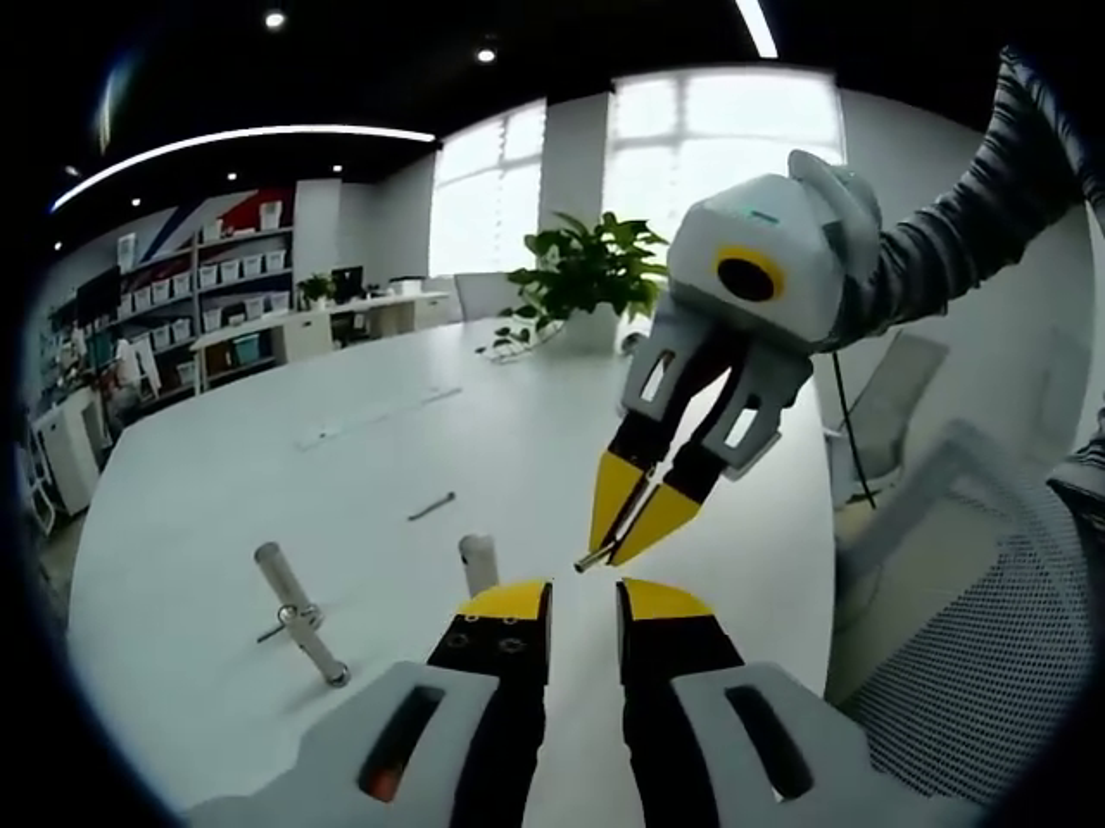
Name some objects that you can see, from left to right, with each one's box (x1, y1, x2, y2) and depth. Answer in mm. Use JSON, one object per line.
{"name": "silver metal tube", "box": [278, 605, 349, 687], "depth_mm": 133}
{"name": "green potted plant", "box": [299, 273, 335, 309], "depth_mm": 2433}
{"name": "green potted plant", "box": [490, 212, 668, 352], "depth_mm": 804}

